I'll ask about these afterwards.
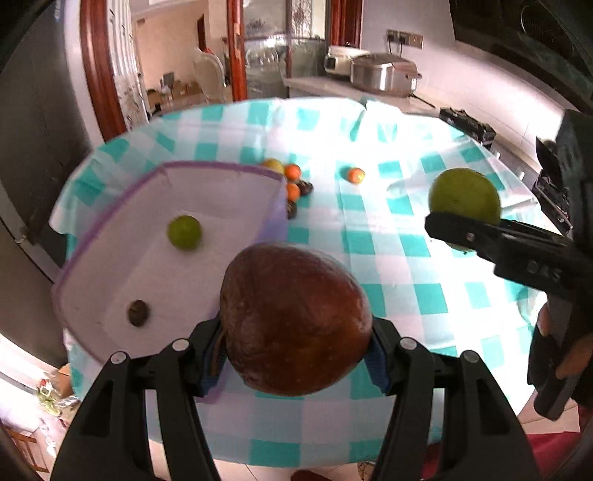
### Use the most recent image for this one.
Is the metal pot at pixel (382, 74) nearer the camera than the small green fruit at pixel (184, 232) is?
No

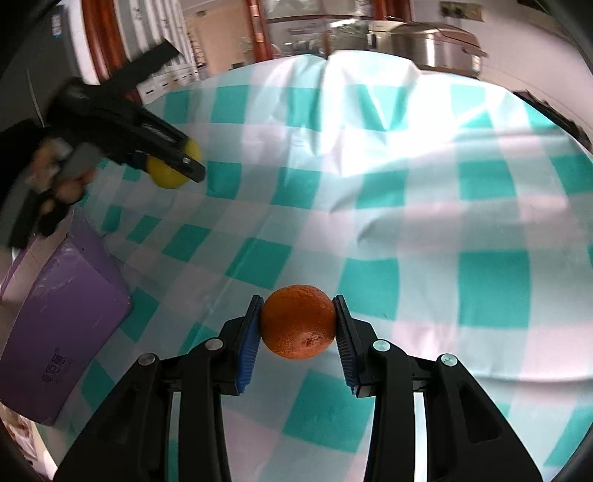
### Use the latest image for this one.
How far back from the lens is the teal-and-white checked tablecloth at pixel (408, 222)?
192 millimetres

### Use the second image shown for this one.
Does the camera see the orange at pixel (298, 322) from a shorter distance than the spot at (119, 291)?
Yes

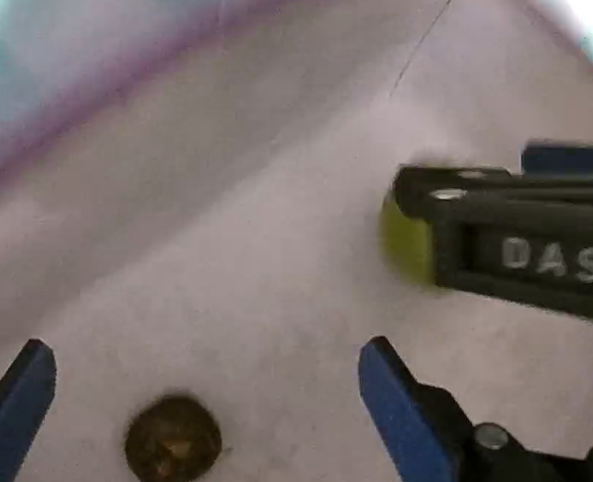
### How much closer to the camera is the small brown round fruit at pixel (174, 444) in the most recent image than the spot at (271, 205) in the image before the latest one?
103 millimetres

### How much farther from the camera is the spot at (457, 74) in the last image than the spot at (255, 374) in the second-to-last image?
64 millimetres

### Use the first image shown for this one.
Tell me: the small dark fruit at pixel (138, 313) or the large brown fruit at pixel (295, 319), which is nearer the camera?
The large brown fruit

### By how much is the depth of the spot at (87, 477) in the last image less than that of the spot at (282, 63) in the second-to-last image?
43 millimetres

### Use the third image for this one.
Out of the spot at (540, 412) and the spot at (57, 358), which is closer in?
The spot at (57, 358)

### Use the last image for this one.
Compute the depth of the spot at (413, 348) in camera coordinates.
235 millimetres

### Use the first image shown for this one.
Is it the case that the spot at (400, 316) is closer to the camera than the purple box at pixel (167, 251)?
Yes

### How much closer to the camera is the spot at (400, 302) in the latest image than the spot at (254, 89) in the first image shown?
1137 millimetres

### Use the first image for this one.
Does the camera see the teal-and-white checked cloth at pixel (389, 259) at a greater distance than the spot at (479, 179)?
Yes

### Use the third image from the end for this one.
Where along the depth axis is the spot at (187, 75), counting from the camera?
3752 millimetres

